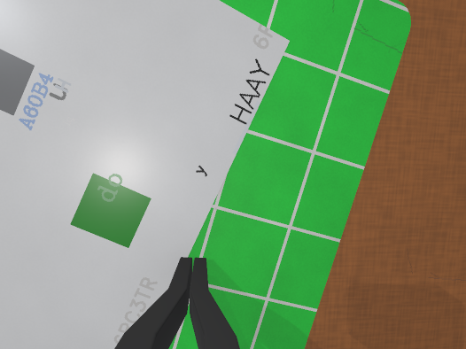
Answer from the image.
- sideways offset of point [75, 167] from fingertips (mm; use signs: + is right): -55
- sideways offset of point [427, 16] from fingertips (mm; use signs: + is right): +121
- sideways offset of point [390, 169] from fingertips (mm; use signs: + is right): +106
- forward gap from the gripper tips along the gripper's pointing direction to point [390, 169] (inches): 1.0
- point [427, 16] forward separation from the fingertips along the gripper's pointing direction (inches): 1.7
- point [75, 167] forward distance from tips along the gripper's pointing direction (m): 0.009
